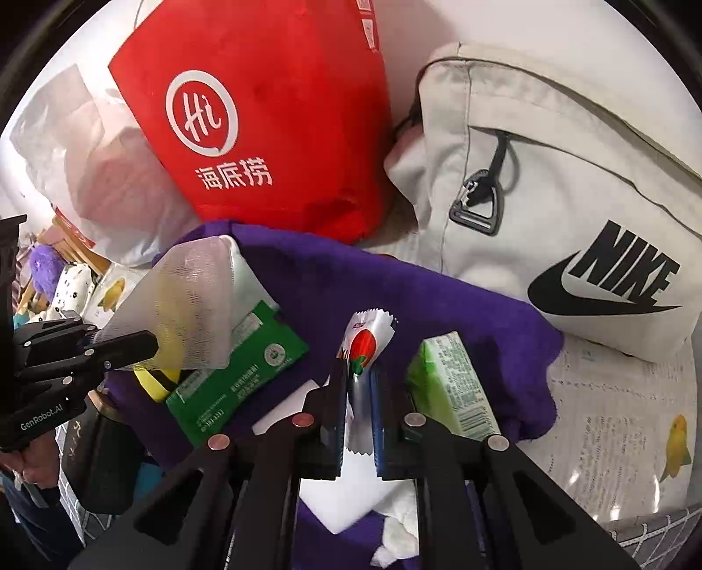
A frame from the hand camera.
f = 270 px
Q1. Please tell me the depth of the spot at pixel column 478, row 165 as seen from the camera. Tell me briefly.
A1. Around 13.8cm.

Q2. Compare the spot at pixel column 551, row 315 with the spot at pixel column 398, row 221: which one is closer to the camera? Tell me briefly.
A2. The spot at pixel column 551, row 315, I think.

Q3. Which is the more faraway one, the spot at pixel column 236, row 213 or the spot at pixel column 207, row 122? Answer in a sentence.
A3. The spot at pixel column 236, row 213 is further away.

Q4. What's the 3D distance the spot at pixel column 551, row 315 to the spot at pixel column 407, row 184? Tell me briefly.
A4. 14.2cm

